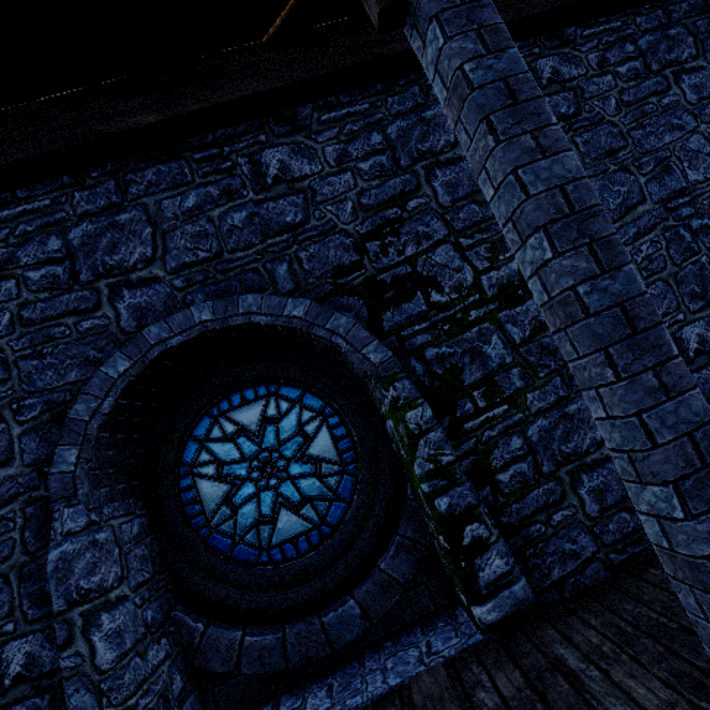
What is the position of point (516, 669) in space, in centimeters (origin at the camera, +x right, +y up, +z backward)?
(128, -246, -368)

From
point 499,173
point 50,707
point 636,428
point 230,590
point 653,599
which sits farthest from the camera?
point 230,590

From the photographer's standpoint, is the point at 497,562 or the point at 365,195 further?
the point at 365,195

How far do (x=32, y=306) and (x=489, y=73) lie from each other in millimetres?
4692

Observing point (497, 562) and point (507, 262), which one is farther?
point (507, 262)

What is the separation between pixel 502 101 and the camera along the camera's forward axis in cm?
215

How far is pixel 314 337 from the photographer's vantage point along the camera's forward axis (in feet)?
15.8

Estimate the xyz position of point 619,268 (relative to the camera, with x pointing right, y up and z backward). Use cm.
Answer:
(120, 39, -201)

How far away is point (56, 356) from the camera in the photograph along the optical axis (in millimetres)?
4745

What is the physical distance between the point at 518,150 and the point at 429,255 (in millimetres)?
2855

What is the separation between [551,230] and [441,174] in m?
3.42

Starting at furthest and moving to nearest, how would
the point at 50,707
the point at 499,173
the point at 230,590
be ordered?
the point at 230,590
the point at 50,707
the point at 499,173

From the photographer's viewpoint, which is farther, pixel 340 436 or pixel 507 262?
pixel 340 436

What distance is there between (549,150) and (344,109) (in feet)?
12.5

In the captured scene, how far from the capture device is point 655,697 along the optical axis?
9.12 feet

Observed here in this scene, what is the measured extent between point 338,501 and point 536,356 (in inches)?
111

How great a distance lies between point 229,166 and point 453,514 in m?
4.24

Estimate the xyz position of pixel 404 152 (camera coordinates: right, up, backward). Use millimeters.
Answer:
(579, 2294, -5174)

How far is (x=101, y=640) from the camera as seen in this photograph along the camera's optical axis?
13.4 ft

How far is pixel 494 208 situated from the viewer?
2.37 m

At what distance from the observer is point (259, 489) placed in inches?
222

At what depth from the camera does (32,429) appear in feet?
15.2

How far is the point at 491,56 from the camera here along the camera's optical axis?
2.19 metres
